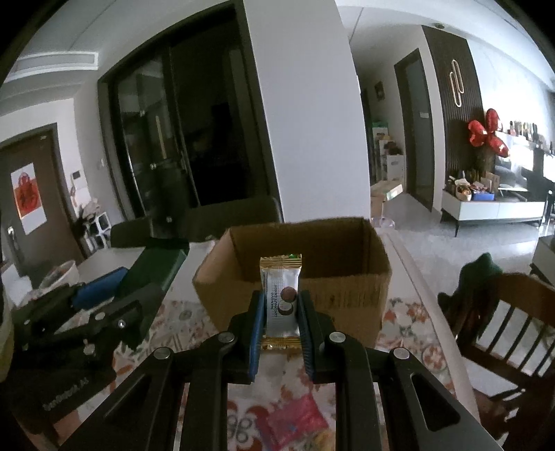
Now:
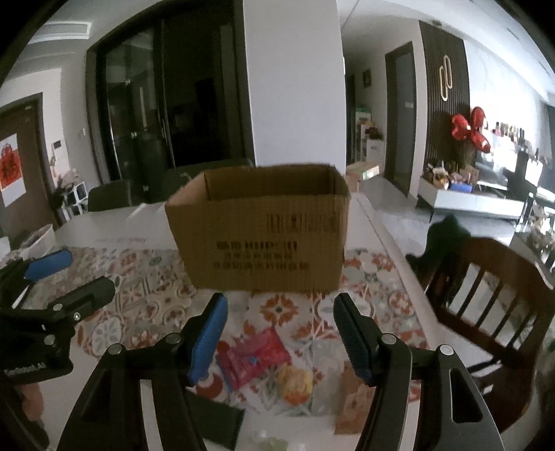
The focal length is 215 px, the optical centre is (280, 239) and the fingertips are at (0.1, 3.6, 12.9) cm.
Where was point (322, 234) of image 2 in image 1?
[361, 309]
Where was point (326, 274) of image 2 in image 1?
[364, 341]
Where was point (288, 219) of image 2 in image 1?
[327, 298]
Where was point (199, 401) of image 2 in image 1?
out of view
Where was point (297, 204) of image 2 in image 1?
[336, 285]
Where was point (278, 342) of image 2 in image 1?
[315, 409]
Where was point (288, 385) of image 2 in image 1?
[325, 449]
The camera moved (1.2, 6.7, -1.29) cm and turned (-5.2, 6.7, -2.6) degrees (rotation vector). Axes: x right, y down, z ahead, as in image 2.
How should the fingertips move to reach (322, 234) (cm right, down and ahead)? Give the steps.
Match in image 1: (361, 309)
Lens distortion: too large to triangulate
Estimated depth ≈ 24.6 cm
Right of the camera = (x - centre x) × depth / focal length = (322 - 280) × 24.6 / 215 = 4.8 cm
Down from the camera = (y - centre y) × depth / focal length = (234 - 239) × 24.6 / 215 = -0.6 cm
From the fingertips = (right, down, depth) - fingertips = (4.8, -0.6, 24.6) - (0.1, 3.6, 12.9) = (4.7, -4.2, 11.7) cm
Between the fingers? no
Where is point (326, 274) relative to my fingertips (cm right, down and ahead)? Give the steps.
Match in image 1: (364, 341)
Lens distortion: too large to triangulate
Estimated depth ≈ 28.4 cm
Right of the camera ≈ 6.2 cm
Down from the camera ≈ 4.9 cm
From the fingertips = (right, down, depth) - fingertips = (6.2, 4.9, 28.4) - (0.1, 3.6, 12.9) = (6.1, 1.3, 15.5) cm
Between the fingers? no
